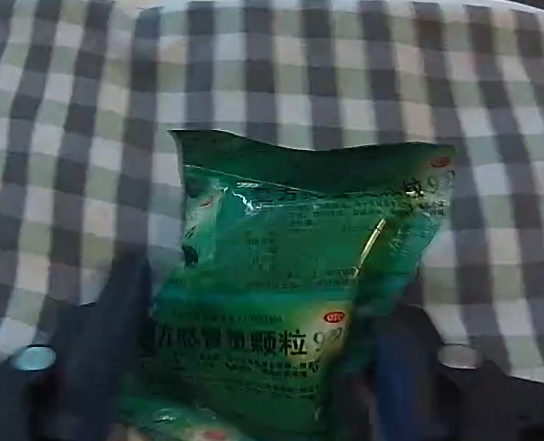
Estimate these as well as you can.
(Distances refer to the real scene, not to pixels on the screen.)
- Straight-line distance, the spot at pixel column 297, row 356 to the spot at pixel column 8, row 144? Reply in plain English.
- Straight line: 0.101 m.
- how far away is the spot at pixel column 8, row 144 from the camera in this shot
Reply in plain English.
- The spot at pixel column 8, row 144 sits about 0.129 m away.
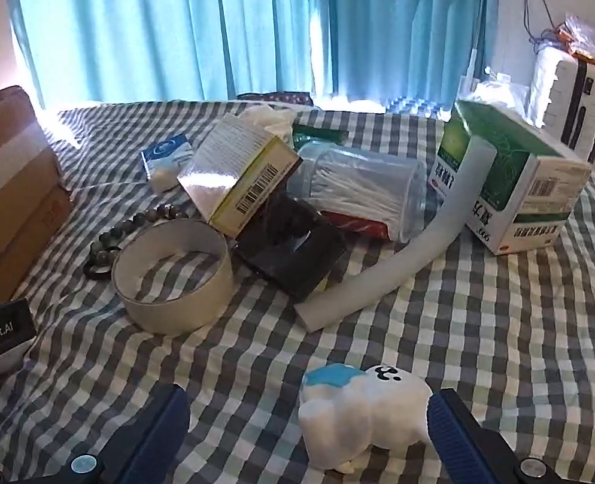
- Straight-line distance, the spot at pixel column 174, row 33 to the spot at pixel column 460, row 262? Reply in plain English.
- Straight line: 1.121 m.
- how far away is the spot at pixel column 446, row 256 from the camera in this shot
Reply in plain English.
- The spot at pixel column 446, row 256 sits about 0.241 m away.
